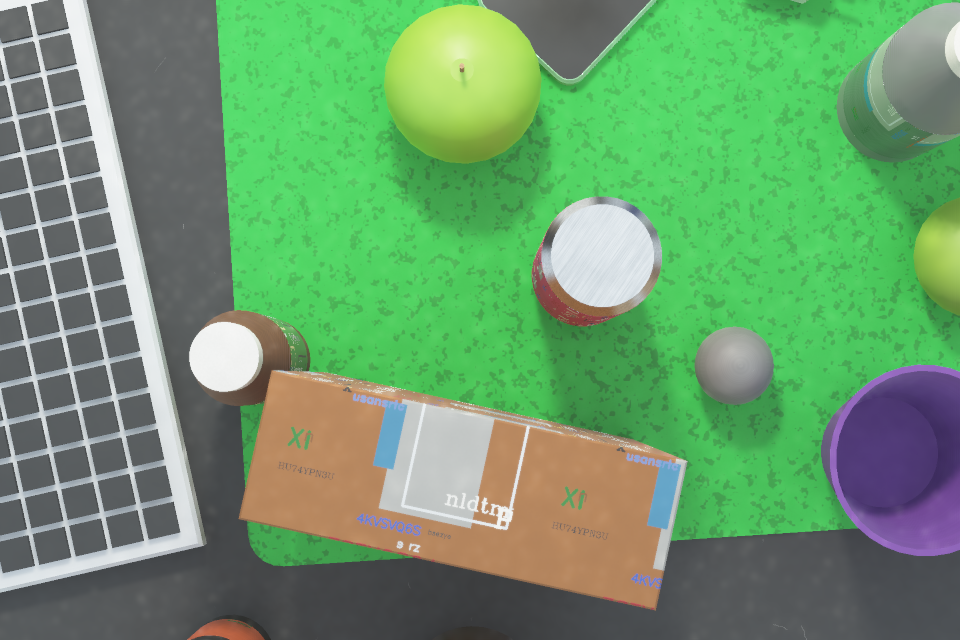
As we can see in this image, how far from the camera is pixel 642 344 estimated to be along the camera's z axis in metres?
0.81

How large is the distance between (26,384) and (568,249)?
0.987ft

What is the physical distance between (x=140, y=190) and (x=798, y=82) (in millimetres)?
350

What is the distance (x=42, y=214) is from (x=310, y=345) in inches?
6.00

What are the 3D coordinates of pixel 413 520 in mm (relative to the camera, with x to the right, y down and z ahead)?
(-25, 77, 593)

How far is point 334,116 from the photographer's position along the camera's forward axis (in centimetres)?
81.2

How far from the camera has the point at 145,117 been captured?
0.81m

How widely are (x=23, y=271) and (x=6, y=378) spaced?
5.5 cm

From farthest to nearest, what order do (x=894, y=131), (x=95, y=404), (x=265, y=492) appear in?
(x=95, y=404) → (x=894, y=131) → (x=265, y=492)

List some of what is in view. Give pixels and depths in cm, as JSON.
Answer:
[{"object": "bottle", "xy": [245, 355], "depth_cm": 66.7}, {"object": "box", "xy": [464, 486], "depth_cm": 59.4}]

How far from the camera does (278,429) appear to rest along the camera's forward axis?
1.950 ft

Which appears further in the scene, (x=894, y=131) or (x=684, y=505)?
(x=684, y=505)

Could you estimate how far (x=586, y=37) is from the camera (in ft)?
2.64

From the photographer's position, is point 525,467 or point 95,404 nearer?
point 525,467

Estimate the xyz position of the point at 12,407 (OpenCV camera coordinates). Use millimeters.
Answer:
(-239, 45, 790)

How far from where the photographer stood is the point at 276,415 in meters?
0.59

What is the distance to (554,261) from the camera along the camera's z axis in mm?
675

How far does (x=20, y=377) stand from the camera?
2.595 feet
